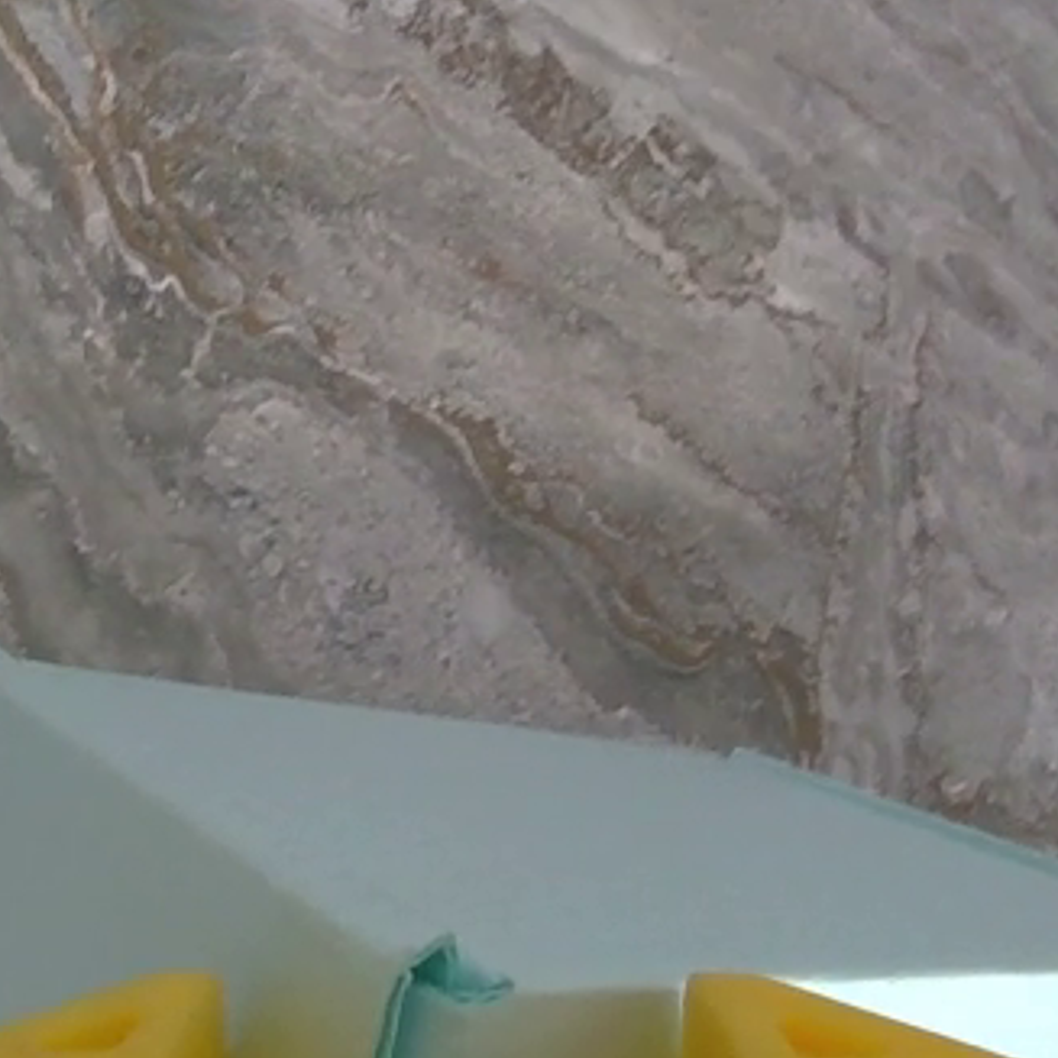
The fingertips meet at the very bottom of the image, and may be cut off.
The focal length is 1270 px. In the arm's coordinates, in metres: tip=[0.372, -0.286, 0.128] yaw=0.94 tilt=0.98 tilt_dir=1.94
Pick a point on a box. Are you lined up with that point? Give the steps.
Box: pixel (619, 859)
Going straight down, the gripper lands at: (457, 1045)
Offset right in the picture ≈ 0.033 m
Offset up in the picture ≈ 0.016 m
Picture right, in the arm's axes = (cos(yaw), sin(yaw)) = (cos(0.94), sin(0.94)) = (0.590, 0.808)
Picture up, in the arm's axes = (-sin(yaw), cos(yaw)) = (-0.808, 0.590)
Move = offset right × picture right + offset up × picture up = 0.033 × (0.590, 0.808) + 0.016 × (-0.808, 0.590) = (0.007, 0.036) m
New position = tip + move = (0.372, -0.286) + (0.007, 0.036) = (0.379, -0.250) m
Length of the move = √(0.007² + 0.036²) = 0.037 m
Lined up (within 0.02 m)? 0.037 ≥ 0.02, so no
